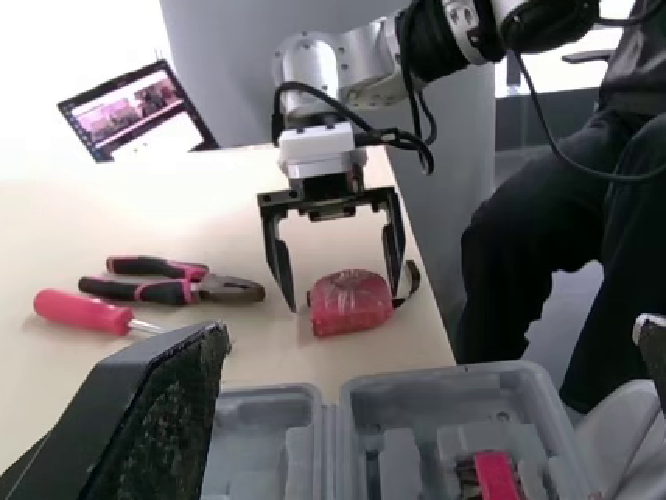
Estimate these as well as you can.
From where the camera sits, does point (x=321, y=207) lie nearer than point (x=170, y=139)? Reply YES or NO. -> YES
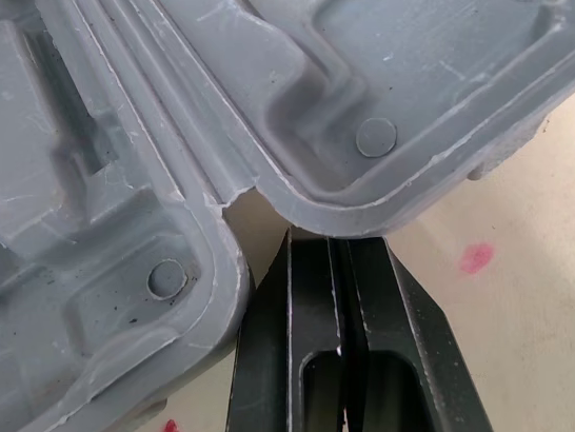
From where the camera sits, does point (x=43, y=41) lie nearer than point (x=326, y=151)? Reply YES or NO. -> NO
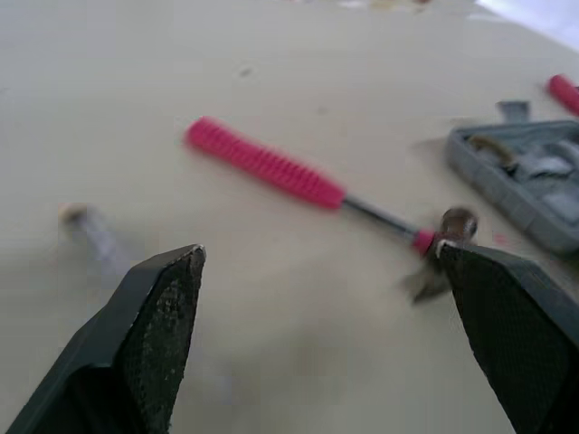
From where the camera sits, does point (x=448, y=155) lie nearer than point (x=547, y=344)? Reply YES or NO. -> NO
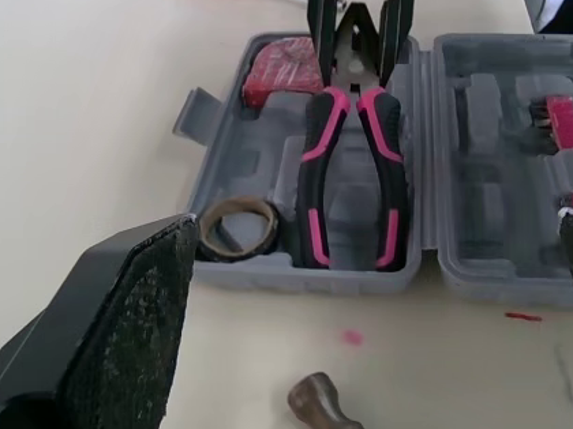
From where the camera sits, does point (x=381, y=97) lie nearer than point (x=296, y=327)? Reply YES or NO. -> NO
